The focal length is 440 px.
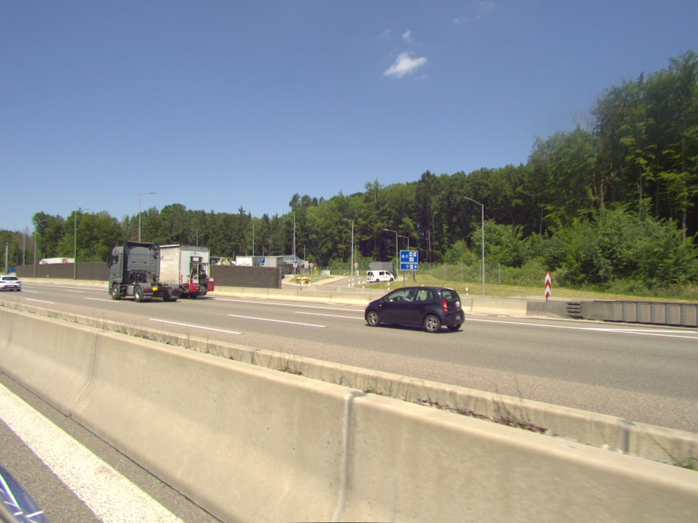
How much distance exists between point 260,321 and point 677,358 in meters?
13.2

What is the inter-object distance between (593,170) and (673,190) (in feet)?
36.6

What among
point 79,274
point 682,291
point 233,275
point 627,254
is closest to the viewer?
point 682,291

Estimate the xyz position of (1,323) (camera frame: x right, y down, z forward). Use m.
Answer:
(-5.69, 0.98, 7.06)

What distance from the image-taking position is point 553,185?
7291 centimetres

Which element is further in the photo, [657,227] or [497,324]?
[657,227]

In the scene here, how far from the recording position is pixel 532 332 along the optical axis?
593 inches

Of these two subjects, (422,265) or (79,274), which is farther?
(79,274)

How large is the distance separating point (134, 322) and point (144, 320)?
510 mm

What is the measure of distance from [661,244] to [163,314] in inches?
1517

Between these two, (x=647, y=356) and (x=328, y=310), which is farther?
(x=328, y=310)

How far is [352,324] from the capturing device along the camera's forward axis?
56.0ft

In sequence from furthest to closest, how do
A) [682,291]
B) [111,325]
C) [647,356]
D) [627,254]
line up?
[627,254] > [682,291] > [111,325] > [647,356]

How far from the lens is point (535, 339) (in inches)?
522

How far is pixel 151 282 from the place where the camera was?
28322 mm

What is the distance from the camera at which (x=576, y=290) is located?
4201cm

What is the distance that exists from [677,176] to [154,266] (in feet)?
206

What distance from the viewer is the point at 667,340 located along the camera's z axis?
13.9 meters

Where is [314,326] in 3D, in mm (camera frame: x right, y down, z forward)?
(-1259, 2283, 15702)

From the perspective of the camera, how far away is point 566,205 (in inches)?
2887

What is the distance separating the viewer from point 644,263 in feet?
134

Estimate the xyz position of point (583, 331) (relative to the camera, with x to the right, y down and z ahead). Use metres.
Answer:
(8.74, 2.52, 16.33)

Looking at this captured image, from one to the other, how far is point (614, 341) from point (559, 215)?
207ft
